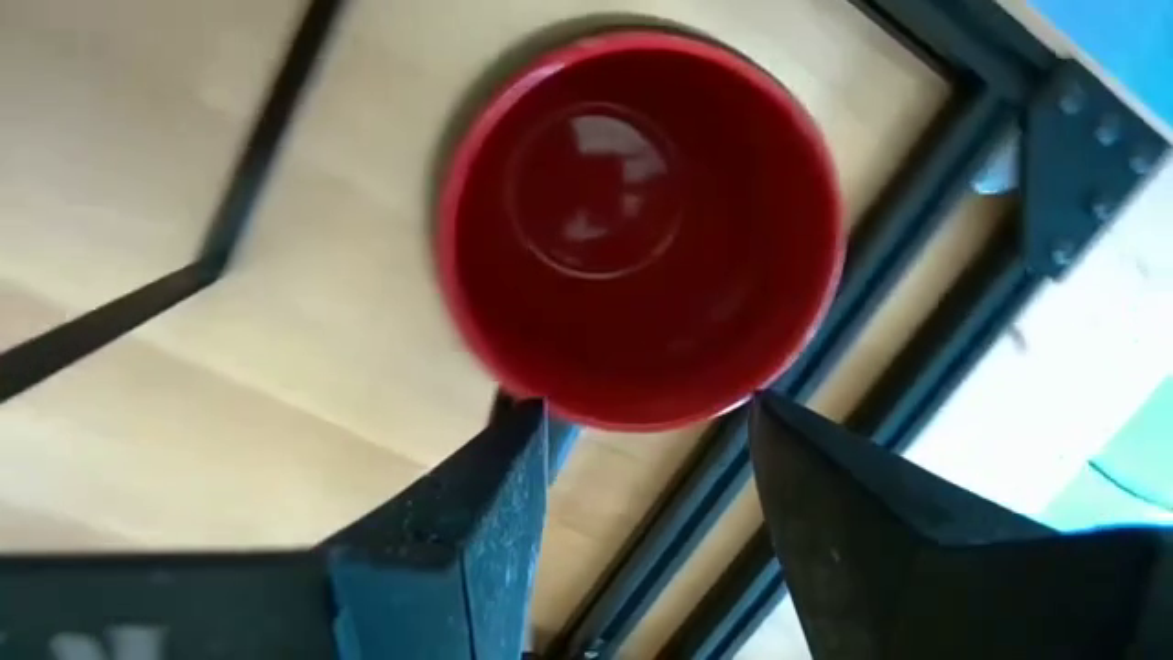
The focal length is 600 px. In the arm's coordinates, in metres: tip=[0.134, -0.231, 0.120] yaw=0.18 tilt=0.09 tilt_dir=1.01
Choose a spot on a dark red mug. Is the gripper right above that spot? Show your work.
Dark red mug: pixel (638, 228)
Going straight down, the gripper lands at: (596, 291)
Offset right in the picture: about 0.016 m
Offset up in the picture: about 0.021 m
Picture right, in the arm's axes = (cos(yaw), sin(yaw)) = (cos(0.18), sin(0.18)) = (0.984, 0.179)
Picture up, in the arm's axes = (-sin(yaw), cos(yaw)) = (-0.179, 0.984)
Move = offset right * picture right + offset up * picture up = 0.016 * (0.984, 0.179) + 0.021 * (-0.179, 0.984) = (0.012, 0.024) m
New position = tip + move = (0.134, -0.231) + (0.012, 0.024) = (0.146, -0.207) m
Length of the move = sqrt(0.012^2 + 0.024^2) = 0.027 m
Lined up (within 0.02 m)? 0.027 >= 0.02, so no
